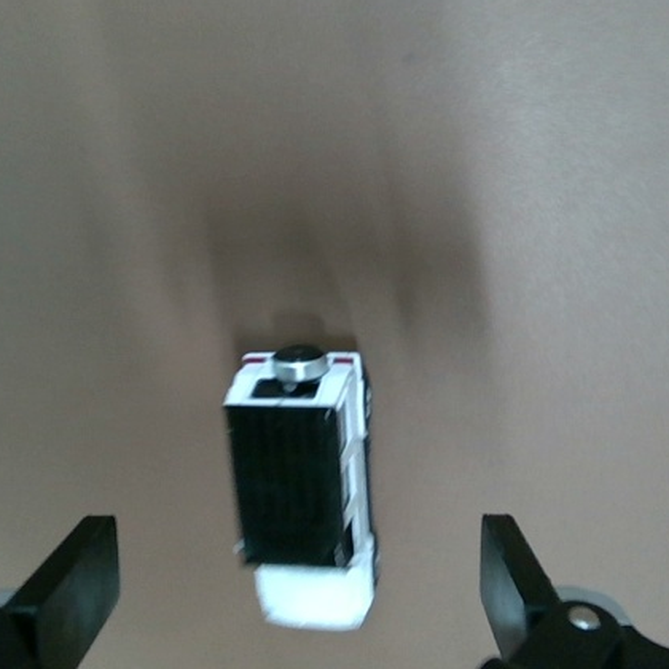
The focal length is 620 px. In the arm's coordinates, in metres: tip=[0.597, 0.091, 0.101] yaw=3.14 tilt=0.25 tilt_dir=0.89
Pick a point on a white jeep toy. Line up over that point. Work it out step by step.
White jeep toy: at (297, 402)
Going straight down, the gripper lands at: (338, 416)
Offset right in the picture: about -0.015 m
Offset up in the picture: about 0.006 m
Picture right, in the arm's axes = (cos(yaw), sin(yaw)) = (cos(3.14), sin(3.14)) = (-1.000, 0.002)
Picture up, in the arm's axes = (-sin(yaw), cos(yaw)) = (-0.002, -1.000)
Move = offset right * picture right + offset up * picture up = -0.015 * (-1.000, 0.002) + 0.006 * (-0.002, -1.000) = (0.015, -0.006) m
Goal = tip + move = (0.597, 0.091) + (0.015, -0.006) = (0.612, 0.085) m
Length of the move = sqrt(0.015^2 + (-0.006)^2) = 0.016 m
Lined up before moving (within 0.02 m)? 0.016 < 0.02, so yes
